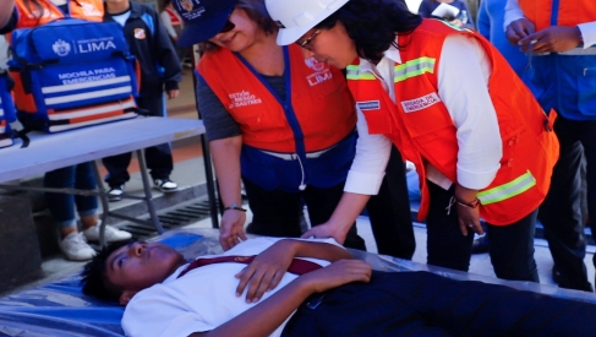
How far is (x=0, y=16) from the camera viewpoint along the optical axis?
3420mm

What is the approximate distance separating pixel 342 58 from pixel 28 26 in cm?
233

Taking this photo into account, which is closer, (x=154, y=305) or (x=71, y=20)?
(x=154, y=305)

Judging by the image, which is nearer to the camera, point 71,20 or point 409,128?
point 409,128

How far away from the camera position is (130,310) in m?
1.99

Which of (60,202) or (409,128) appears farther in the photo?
(60,202)

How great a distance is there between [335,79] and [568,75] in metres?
0.95

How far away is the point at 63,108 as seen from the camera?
3456 mm

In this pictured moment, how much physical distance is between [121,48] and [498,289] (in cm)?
255

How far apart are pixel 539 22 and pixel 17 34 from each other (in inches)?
97.6

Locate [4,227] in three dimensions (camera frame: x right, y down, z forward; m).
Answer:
(-1.50, 0.30, 3.55)

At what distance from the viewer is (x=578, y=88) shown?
2511 mm

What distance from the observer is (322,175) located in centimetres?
245

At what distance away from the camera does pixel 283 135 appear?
7.76 ft

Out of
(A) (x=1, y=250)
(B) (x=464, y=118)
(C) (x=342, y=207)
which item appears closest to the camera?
(B) (x=464, y=118)

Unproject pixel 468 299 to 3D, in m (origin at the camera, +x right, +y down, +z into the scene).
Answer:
(0.45, 0.34, 1.76)

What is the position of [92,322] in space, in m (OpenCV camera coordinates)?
(-0.63, 0.48, 2.13)

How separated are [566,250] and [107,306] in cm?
183

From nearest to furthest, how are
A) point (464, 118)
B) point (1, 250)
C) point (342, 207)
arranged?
point (464, 118)
point (342, 207)
point (1, 250)

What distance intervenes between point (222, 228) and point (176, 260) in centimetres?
20

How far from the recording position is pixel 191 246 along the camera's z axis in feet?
8.95

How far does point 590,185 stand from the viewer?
2634 mm

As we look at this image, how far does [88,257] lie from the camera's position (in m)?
3.90
